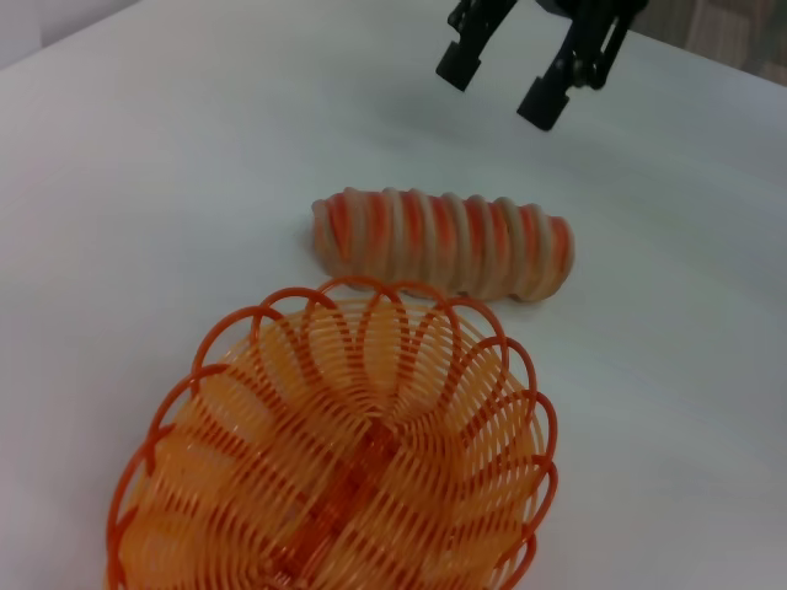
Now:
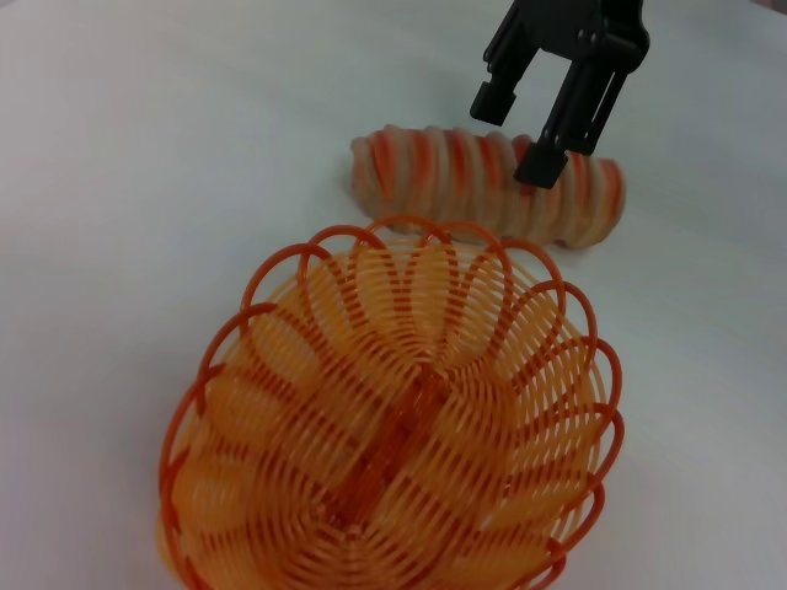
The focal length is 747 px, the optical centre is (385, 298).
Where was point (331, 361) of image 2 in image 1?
[284, 418]
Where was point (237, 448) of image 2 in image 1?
[188, 505]
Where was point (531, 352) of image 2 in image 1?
[478, 405]
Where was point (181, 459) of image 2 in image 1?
[129, 518]
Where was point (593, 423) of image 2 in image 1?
[531, 474]
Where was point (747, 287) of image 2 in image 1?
[694, 337]
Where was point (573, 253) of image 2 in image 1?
[526, 306]
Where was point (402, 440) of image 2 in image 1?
[351, 494]
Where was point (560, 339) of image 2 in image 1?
[504, 393]
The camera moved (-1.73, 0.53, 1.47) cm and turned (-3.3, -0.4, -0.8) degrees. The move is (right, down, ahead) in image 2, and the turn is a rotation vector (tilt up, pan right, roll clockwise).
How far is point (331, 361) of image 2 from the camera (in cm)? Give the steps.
Same point in image 1: (284, 418)
Lens distortion: small
Without the rotation = (284, 418) rotated by (3.3, 0.4, 0.8) degrees = (289, 373)
Disparity in x = 289 - 331 = -42 px
Pixels from centre = 289 - 385 = -96 px
Depth = (focal length * move right - pixels from centre * move ahead) / disparity = (747 * (-1.73) - (-96) * 1.47) / (-42) = (-1292.31 - (-141.12)) / (-42) = -1151.19 / (-42) = 27.4 cm
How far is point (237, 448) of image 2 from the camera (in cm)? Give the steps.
Same point in image 1: (188, 505)
Lens distortion: small
Without the rotation = (188, 505) rotated by (3.3, 0.4, 0.8) degrees = (194, 456)
Disparity in x = 194 - 237 = -43 px
Pixels from centre = 194 - 385 = -191 px
Depth = (focal length * move right - pixels from centre * move ahead) / disparity = (747 * (-1.73) - (-191) * 1.47) / (-43) = (-1292.31 - (-280.77)) / (-43) = -1011.54 / (-43) = 23.5 cm
